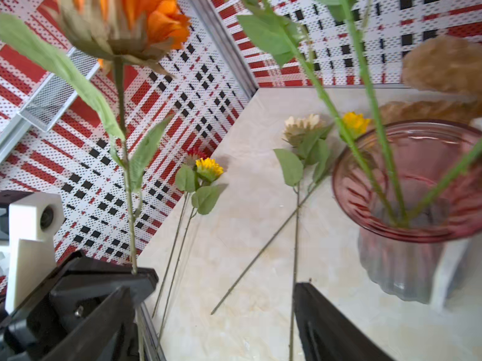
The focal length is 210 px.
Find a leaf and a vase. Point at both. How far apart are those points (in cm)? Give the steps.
Leaf: at (291, 165), depth ~ 44.7 cm
Vase: at (398, 253), depth ~ 20.1 cm
Difference across the image ~ 9.9 cm
Depth difference = 44.7 - 20.1 = 24.6 cm
Straight-line distance = sqrt(difference across the image**2 + depth difference**2) = sqrt(9.9**2 + 24.6**2) = 26.5 cm
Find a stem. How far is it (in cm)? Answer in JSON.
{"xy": [386, 151], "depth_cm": 18.3}
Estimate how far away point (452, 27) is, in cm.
34.1
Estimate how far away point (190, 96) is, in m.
0.67
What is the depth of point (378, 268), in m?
0.25
